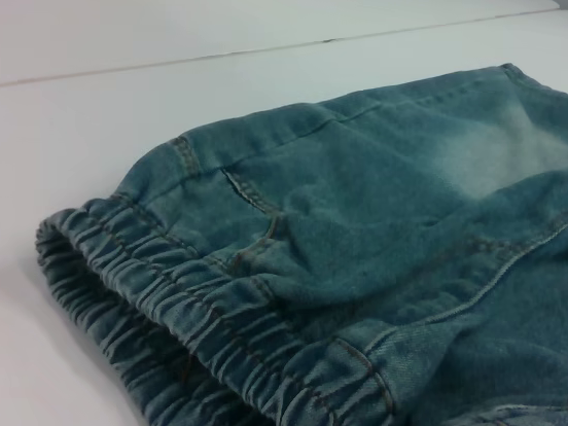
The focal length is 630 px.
- camera range to the shorts at (400, 226): 36.4 cm
- the waist at (175, 297) range from camera: 27.5 cm
- the spot at (445, 363) observed depth: 29.1 cm
- the spot at (565, 40) to the shorts at (400, 226) dist: 52.2 cm
